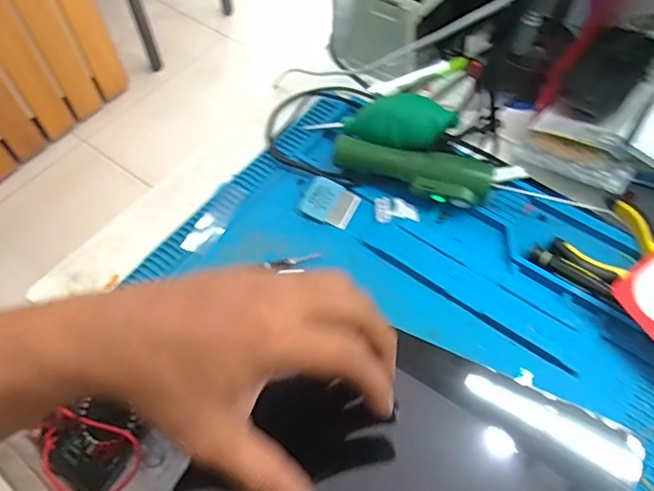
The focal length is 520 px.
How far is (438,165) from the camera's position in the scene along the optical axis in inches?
17.25

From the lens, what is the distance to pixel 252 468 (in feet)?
0.839

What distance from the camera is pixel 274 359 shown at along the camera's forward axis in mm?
255

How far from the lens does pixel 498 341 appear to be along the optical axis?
1.309ft

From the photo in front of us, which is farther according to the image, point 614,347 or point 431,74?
point 431,74

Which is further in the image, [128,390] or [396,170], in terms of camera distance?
[396,170]

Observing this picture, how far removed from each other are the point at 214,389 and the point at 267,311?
0.147 ft

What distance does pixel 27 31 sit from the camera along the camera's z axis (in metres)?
1.370

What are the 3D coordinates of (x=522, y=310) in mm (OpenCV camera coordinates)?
(151, 50, 400)

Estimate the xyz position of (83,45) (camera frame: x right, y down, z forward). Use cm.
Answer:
(-70.8, -58.1, 150.8)

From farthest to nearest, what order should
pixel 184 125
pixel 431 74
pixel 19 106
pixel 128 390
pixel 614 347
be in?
pixel 184 125, pixel 19 106, pixel 431 74, pixel 614 347, pixel 128 390

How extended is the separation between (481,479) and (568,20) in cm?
54.9

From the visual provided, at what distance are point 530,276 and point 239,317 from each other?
0.264 m

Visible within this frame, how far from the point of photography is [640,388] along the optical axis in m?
0.372

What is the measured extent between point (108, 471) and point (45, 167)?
1.351 metres

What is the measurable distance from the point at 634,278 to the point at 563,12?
0.915 feet

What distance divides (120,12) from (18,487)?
152.3 centimetres

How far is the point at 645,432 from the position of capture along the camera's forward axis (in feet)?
1.174

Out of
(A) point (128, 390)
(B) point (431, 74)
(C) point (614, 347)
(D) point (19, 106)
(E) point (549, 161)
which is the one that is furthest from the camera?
(D) point (19, 106)

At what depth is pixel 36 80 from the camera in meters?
1.452

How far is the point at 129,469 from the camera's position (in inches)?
15.68

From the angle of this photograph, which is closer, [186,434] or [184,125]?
[186,434]

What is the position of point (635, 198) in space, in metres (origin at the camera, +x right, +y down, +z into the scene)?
(0.278, -0.042, 0.467)
